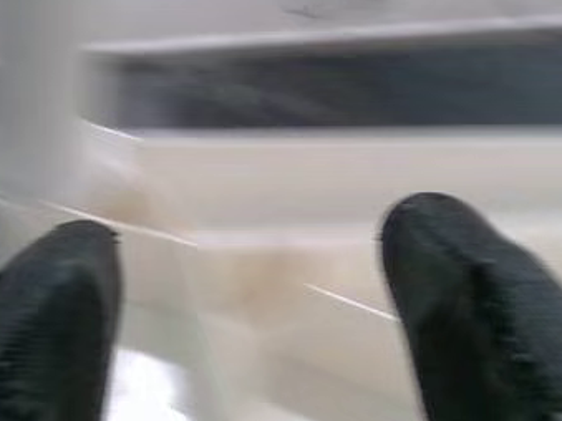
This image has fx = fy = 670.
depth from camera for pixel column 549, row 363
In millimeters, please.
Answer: 67 mm
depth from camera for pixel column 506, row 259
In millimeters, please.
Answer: 81 mm
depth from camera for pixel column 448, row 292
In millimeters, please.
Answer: 81 mm
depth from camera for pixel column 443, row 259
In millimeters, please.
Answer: 83 mm
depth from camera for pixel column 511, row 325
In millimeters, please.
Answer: 71 mm
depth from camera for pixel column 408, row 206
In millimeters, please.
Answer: 98 mm
